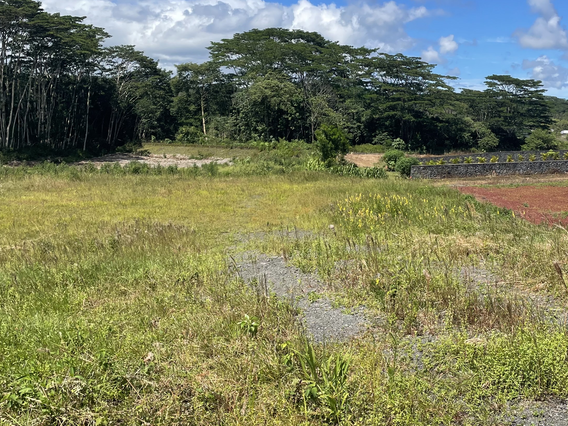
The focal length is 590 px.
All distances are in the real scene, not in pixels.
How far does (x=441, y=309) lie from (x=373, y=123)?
1937 inches

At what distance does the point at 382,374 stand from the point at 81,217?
522 inches

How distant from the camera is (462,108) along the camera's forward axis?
58.0 meters

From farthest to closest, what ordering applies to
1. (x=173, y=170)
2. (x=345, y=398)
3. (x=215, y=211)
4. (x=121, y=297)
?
(x=173, y=170)
(x=215, y=211)
(x=121, y=297)
(x=345, y=398)

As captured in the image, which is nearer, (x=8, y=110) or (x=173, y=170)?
(x=173, y=170)

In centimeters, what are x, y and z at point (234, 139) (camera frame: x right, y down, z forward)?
(-393, -600, 4983)

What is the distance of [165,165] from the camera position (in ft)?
124

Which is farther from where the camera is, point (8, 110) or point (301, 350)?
point (8, 110)

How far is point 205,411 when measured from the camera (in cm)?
488

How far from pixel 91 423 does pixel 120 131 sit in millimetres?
49383

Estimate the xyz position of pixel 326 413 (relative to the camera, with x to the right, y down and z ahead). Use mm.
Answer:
(346, 1632, 4693)

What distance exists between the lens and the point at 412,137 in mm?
55344

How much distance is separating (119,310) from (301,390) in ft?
10.8

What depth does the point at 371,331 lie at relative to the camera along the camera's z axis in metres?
6.72

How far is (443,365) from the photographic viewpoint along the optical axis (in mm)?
5658

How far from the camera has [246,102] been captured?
161 ft

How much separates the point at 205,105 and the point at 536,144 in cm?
3204

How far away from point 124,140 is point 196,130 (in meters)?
5.96

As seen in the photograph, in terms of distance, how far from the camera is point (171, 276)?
30.3 feet

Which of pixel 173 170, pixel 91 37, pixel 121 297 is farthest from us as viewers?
pixel 91 37

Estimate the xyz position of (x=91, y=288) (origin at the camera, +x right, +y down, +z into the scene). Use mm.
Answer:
(-2701, 1085, 8540)

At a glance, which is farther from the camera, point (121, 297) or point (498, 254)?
point (498, 254)

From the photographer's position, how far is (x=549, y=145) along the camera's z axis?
56.4m
